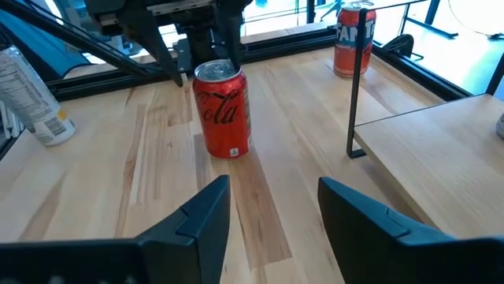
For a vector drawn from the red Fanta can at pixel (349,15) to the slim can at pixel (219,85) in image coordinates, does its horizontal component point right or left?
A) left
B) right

A) left

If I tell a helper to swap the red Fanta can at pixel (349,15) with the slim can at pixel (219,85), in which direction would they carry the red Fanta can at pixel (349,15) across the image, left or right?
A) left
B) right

A) left

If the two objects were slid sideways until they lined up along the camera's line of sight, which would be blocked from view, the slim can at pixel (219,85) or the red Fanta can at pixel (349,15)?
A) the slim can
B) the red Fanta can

B) the red Fanta can

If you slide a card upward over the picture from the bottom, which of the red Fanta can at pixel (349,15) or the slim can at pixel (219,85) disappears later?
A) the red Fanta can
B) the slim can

A) the red Fanta can

